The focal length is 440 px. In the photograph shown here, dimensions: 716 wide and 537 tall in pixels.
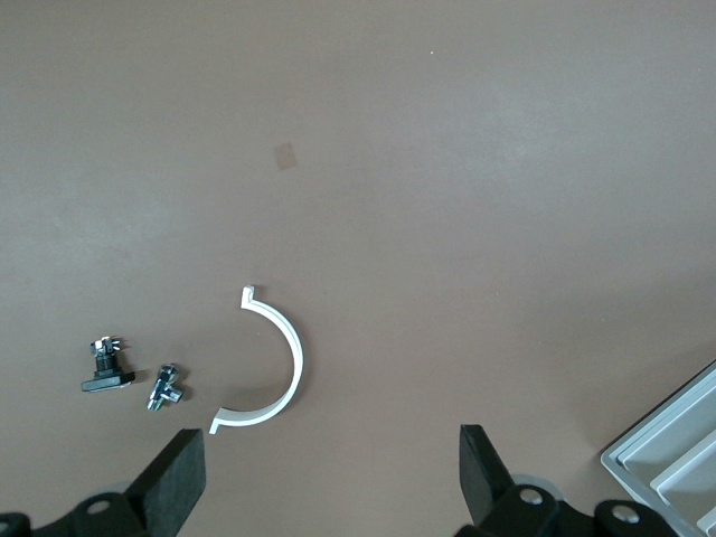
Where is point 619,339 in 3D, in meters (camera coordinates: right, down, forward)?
(0.332, 0.085, 0.554)

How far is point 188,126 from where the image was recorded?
524mm

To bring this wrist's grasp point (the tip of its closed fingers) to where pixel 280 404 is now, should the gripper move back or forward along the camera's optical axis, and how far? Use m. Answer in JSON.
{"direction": "forward", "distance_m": 0.382}

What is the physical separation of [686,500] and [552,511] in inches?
20.55

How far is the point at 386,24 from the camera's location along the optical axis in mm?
512

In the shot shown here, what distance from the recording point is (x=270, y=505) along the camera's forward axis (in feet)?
1.895

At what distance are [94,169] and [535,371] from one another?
24.04 inches

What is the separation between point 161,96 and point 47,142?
6.00 inches

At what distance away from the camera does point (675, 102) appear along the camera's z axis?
522 millimetres

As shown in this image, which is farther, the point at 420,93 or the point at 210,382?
the point at 210,382

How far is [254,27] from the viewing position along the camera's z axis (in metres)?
0.512

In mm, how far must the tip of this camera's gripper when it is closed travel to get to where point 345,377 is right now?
401

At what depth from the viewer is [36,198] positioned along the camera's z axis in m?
0.533

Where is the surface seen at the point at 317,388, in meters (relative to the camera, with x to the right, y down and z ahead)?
(-0.057, 0.149, 0.560)

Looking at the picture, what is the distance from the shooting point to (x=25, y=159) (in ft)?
1.733

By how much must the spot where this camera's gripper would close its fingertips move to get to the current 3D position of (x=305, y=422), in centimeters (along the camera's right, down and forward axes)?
(-6.2, 13.2, 40.1)

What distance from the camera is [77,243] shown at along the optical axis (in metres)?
0.540

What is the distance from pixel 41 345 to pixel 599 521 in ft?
2.141

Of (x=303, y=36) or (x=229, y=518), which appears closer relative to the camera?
(x=303, y=36)

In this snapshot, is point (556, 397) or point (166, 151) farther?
point (556, 397)

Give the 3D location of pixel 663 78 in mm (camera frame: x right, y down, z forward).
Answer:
(365, -235, 519)

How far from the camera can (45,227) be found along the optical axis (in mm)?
537

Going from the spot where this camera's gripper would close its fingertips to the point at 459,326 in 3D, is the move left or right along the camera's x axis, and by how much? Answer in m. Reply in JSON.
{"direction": "right", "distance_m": 0.135}

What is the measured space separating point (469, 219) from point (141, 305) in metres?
0.427

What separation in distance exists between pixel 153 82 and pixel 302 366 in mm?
393
